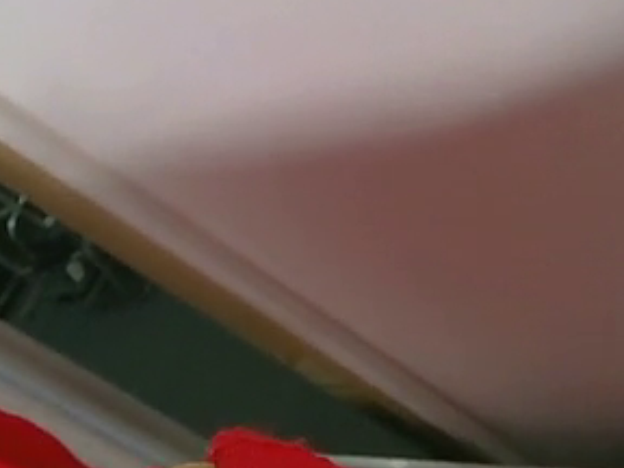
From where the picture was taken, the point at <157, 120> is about 0.512 meters away.
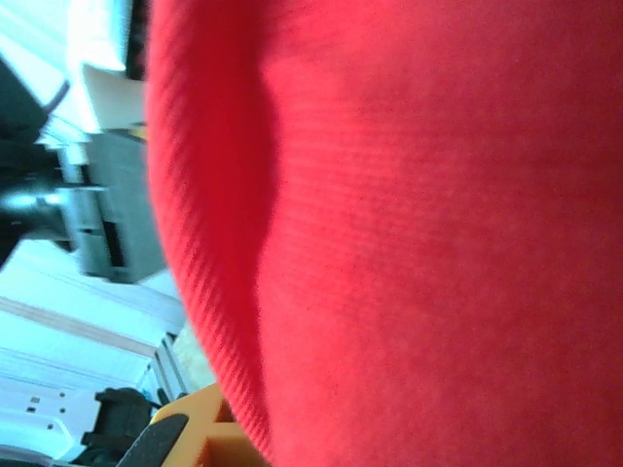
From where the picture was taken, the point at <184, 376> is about 0.657 meters away.
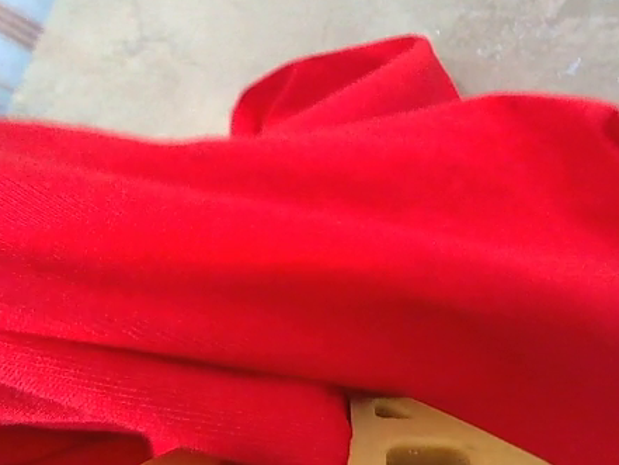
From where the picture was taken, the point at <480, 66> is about 0.306 meters away.
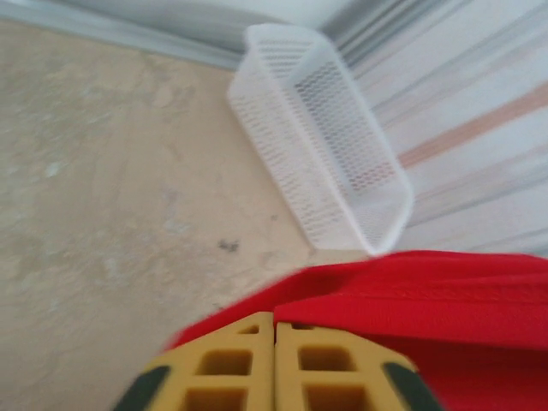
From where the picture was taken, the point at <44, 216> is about 0.275 meters away.
